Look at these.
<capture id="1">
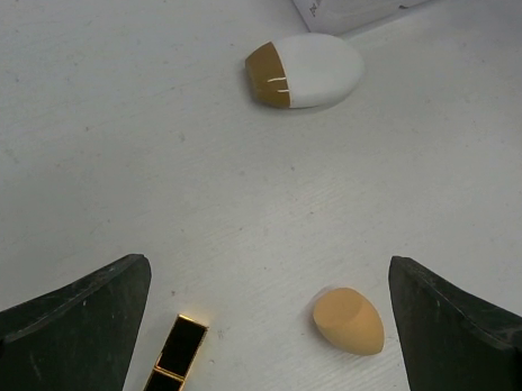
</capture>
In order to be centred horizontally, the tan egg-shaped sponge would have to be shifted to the left.
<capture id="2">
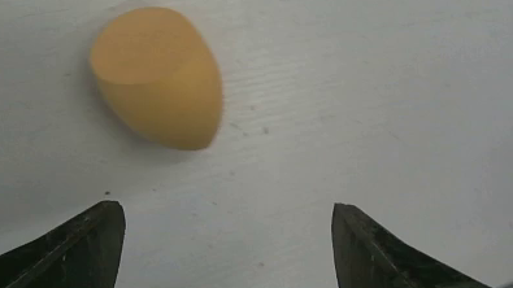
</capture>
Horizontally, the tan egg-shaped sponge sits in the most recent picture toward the left.
